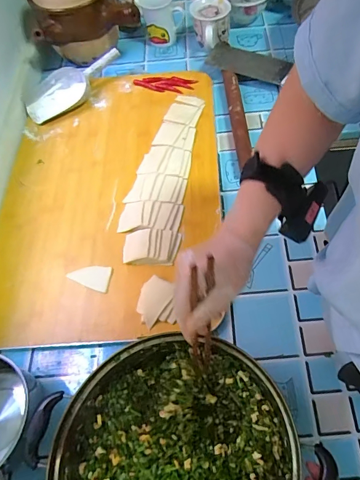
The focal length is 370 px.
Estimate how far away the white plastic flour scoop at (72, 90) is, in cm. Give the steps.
Edges: (29, 101), (120, 55)
True size ≈ 21.8 cm
Apparent size = sqrt((120 - 29)^2 + (101 - 55)^2) = 102 px
Distance = focal length * true size / apparent size = 370 * 21.8 / 102 = 79.1 cm
